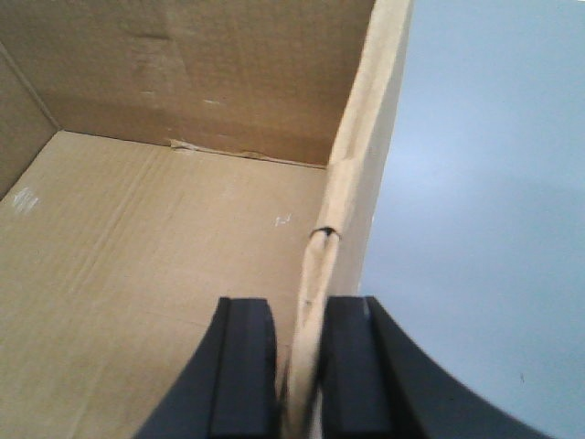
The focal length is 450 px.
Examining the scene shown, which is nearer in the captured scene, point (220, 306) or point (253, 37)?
point (220, 306)

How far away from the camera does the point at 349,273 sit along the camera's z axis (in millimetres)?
143

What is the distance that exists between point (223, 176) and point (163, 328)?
0.128m

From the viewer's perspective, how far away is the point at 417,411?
0.217ft

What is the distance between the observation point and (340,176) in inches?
3.92

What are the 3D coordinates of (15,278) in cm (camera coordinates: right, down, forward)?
(-20.0, 5.4, 32.8)

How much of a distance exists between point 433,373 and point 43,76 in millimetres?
371

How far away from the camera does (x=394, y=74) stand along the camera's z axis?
0.400 feet

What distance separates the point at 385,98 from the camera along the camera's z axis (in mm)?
114

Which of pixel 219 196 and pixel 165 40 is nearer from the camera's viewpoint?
pixel 165 40

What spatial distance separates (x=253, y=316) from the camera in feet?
0.314

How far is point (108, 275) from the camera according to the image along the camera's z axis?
32.5 centimetres

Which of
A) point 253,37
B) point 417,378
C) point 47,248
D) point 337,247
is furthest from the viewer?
point 47,248

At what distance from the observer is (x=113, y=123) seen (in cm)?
37.6

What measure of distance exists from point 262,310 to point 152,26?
244mm

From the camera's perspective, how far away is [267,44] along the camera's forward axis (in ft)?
0.902

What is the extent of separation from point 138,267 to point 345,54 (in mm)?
202

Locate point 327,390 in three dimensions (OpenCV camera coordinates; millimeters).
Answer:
(6, 34, 82)

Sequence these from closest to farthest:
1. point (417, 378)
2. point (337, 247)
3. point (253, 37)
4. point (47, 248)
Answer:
point (417, 378)
point (337, 247)
point (253, 37)
point (47, 248)

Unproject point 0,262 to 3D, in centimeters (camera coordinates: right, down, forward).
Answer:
(-20.7, 4.2, 32.3)

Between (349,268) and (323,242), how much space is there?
45mm

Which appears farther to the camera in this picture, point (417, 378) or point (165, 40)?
point (165, 40)
